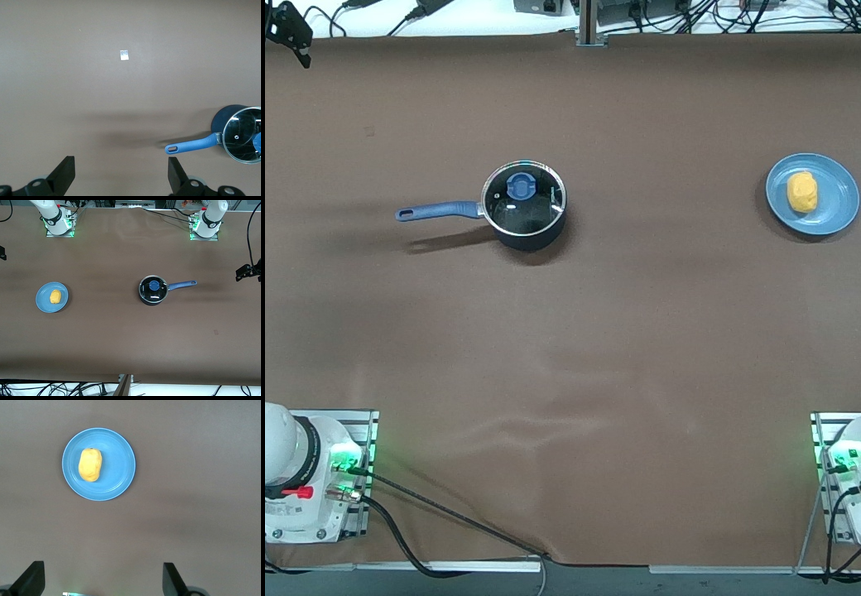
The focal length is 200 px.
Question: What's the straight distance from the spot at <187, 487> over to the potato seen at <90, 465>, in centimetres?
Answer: 28.6 centimetres.

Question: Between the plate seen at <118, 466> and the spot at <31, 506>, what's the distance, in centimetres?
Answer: 28.7 centimetres.

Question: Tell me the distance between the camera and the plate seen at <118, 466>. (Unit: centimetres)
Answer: 56.4 centimetres.

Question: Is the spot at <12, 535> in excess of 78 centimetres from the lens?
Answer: No.

